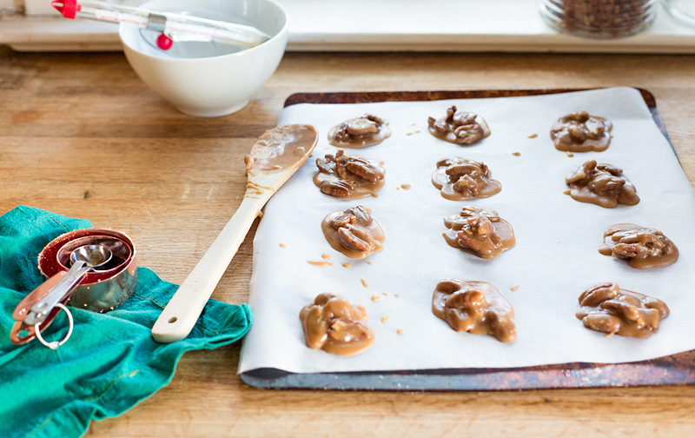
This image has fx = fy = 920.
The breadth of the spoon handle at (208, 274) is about 2.2 cm.
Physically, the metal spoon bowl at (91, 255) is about 3.4 cm in length.
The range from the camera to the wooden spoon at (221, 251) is 78.1 cm.
